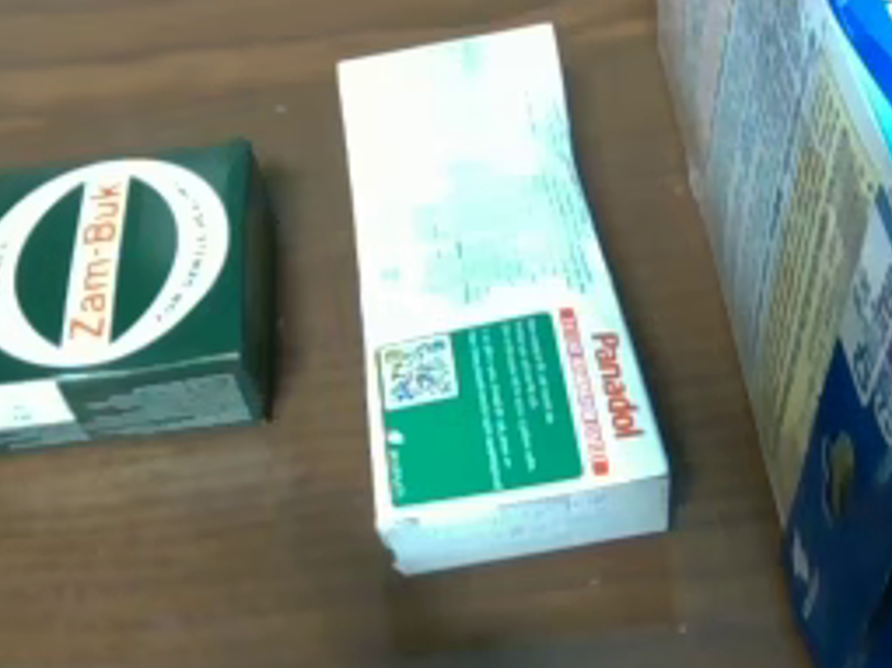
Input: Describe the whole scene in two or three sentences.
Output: A white Panadol box with a green panel lies in the middle of a brown wood-grain surface. To its left is a dark green Zam-Buk box with a white ring on top, partly cut off by the edge of the photo. On the right is part of a larger, mostly blue package covered in small print.
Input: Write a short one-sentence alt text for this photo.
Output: Panadol and Zam-Buk boxes beside a partly visible blue package on a brown wood-grain surface.
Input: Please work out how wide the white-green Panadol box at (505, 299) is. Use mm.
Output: About 48 mm
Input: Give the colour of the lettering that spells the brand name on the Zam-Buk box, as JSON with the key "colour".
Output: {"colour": "orange"}
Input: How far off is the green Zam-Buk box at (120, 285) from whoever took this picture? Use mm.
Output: About 232 mm
